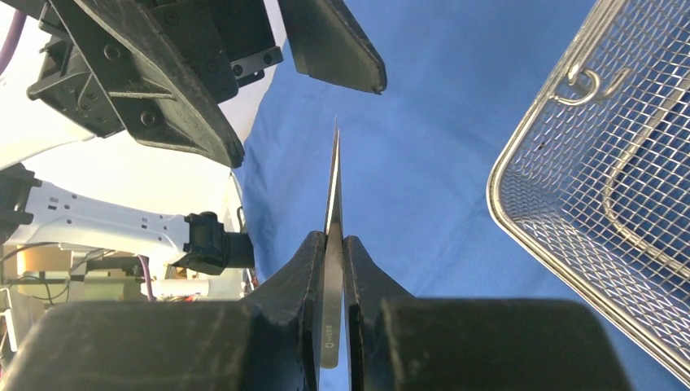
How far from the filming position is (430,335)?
0.032m

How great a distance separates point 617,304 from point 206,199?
2.912 ft

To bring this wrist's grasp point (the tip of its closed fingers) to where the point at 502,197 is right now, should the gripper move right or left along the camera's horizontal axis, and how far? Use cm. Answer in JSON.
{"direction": "right", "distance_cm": 8.7}

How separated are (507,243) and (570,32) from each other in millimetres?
143

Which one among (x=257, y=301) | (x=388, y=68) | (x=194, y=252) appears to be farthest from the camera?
(x=194, y=252)

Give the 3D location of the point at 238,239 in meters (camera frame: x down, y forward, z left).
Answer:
(0.069, 0.603, 0.175)

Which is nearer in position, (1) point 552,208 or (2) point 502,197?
(2) point 502,197

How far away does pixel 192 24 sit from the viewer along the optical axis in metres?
0.167

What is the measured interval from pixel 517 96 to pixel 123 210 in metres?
0.483

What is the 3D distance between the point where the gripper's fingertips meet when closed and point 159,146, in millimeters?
89

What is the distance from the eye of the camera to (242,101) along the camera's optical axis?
0.776 metres

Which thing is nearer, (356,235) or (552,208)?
(552,208)

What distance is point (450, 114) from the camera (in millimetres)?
301

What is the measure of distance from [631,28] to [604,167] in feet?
0.249

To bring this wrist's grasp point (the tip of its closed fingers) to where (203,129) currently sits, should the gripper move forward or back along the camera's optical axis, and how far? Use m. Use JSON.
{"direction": "back", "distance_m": 0.022}

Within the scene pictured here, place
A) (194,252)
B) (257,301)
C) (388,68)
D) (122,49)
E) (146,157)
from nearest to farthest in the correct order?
(257,301) → (122,49) → (388,68) → (194,252) → (146,157)

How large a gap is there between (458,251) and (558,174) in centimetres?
9.8

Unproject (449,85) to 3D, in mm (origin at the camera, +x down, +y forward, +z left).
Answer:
(-99, 306, -95)

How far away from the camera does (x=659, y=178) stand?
0.176 m

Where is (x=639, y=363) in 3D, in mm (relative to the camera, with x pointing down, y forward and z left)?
(83, 177, -151)

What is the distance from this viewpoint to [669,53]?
7.05 inches

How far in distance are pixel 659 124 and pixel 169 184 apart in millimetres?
875

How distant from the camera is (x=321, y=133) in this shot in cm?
49.4

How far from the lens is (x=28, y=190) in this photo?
15.48 inches

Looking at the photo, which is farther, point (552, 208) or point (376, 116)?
point (376, 116)

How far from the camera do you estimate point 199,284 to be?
0.857 m

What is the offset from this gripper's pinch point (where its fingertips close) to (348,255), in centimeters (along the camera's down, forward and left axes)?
(0.0, -3.2, -0.6)
